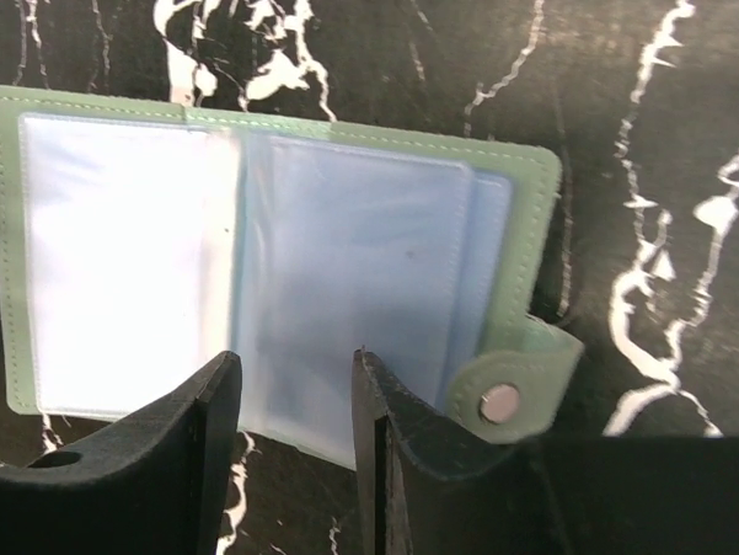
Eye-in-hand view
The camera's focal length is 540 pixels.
Question: Would a 43 mm advance of the TCP along its approach vector fall short of the small grey-green folding card holder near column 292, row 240? Write 1 for yes and 0 for no.
Answer: 0

